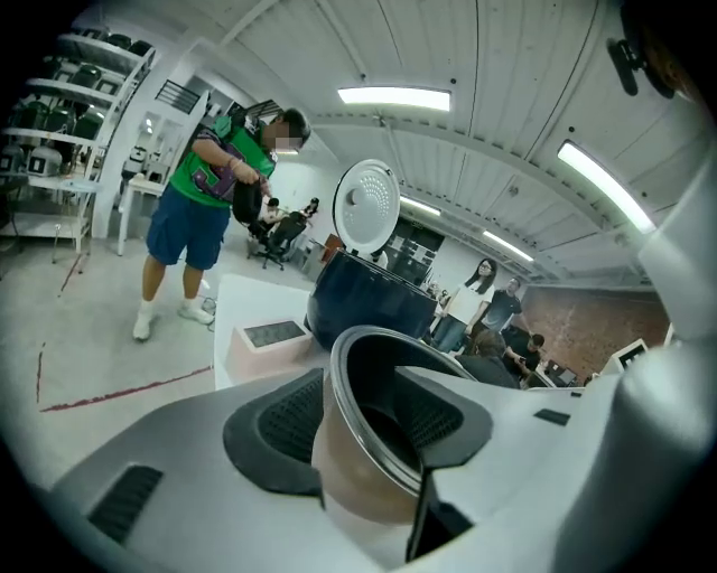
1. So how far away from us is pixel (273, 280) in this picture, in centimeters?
It's roughly 234.4 cm from the lens.
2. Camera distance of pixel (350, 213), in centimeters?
It's roughly 41.9 cm from the lens.
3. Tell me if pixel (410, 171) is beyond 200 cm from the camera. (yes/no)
Yes
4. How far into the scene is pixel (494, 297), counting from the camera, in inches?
That's 90.2 in.
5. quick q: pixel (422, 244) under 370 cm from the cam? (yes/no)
No
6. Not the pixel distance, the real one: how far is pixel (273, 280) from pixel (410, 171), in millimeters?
Best guess: 3232 mm.
